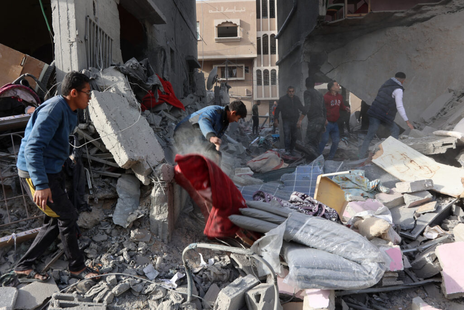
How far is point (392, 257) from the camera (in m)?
2.957
